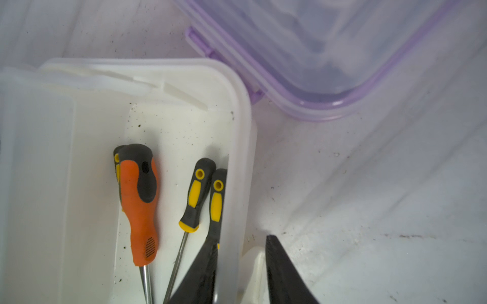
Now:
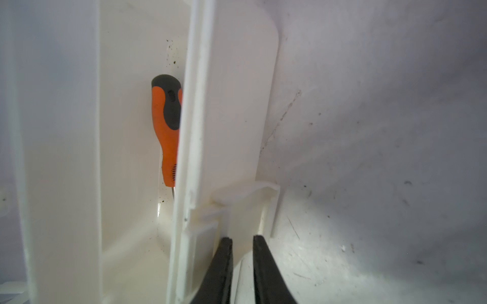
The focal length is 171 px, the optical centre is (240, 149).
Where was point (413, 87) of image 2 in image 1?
[264, 138]
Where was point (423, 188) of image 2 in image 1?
[276, 192]
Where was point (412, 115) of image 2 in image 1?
[265, 153]
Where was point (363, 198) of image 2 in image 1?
[252, 205]
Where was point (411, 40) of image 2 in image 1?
[259, 114]
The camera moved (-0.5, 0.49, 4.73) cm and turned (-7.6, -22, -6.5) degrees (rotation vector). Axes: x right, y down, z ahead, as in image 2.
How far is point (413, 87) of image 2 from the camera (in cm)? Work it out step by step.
Same point in image 1: (264, 138)
Lens distortion: small
Without the rotation = (264, 138) rotated by (7.6, 22, 6.5) degrees = (343, 119)
Shift in x = 343 - 413 = -70 px
Pixels from centre = 343 - 240 = 103 px
Depth = (focal length · move right - pixels from centre · move ahead) / shift = (171 · (-0.5) - 103 · 4.73) / (-70) = (-85.5 - 487.19) / (-70) = -572.69 / (-70) = 8.2 cm
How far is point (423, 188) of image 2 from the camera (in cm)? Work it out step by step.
Same point in image 1: (276, 192)
Lens distortion: small
Without the rotation = (276, 192) rotated by (7.6, 22, 6.5) degrees = (347, 182)
Shift in x = 347 - 423 = -76 px
Pixels from centre = 347 - 240 = 107 px
Depth = (focal length · move right - pixels from centre · move ahead) / shift = (171 · (-0.5) - 107 · 4.73) / (-76) = (-85.5 - 506.11) / (-76) = -591.61 / (-76) = 7.8 cm
